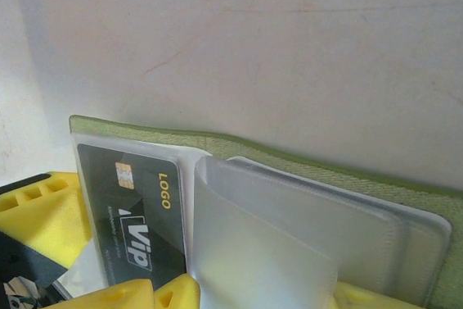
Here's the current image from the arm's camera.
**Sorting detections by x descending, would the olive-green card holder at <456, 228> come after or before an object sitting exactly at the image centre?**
before

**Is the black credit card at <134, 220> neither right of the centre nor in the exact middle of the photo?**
yes

